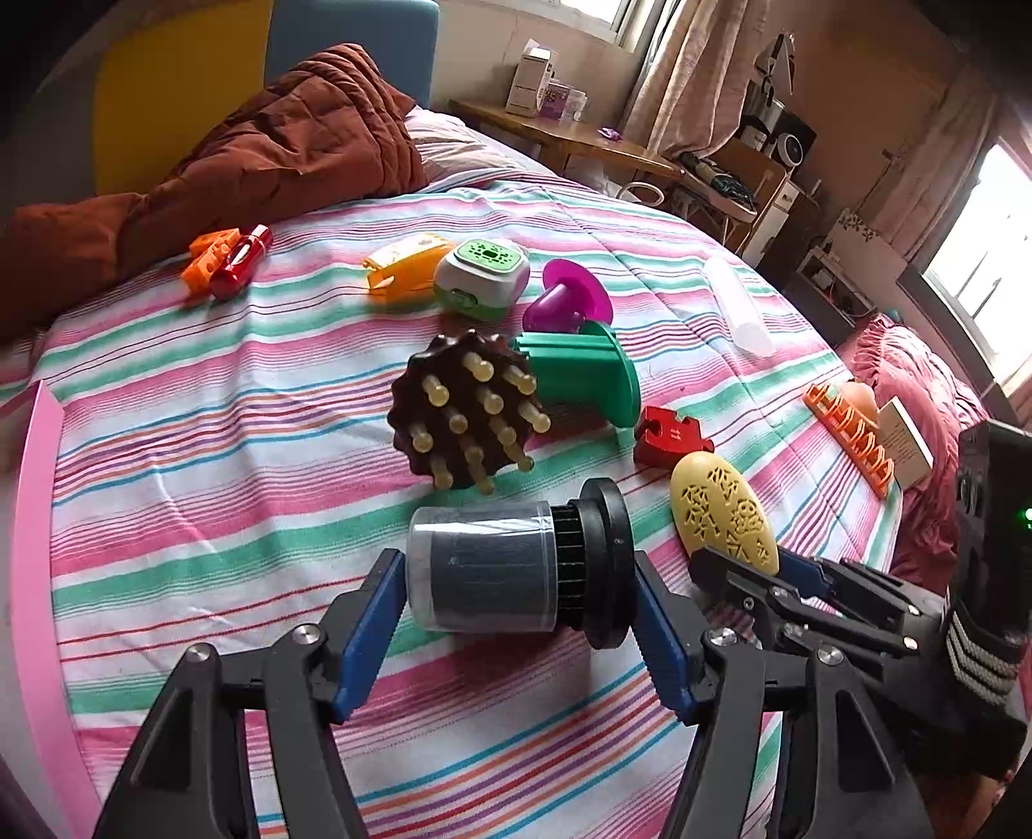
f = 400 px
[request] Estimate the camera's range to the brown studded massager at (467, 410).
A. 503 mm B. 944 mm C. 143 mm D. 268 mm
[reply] C.
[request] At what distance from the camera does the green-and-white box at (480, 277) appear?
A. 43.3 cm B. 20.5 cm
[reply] B.
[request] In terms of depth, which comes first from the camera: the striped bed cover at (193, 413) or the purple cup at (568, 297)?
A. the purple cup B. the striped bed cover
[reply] B.
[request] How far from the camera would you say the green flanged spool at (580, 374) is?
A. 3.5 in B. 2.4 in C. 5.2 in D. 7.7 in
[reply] D.
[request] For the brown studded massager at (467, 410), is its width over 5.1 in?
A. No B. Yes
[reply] A.
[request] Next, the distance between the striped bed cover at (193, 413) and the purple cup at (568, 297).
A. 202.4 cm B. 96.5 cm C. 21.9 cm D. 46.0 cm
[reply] C.
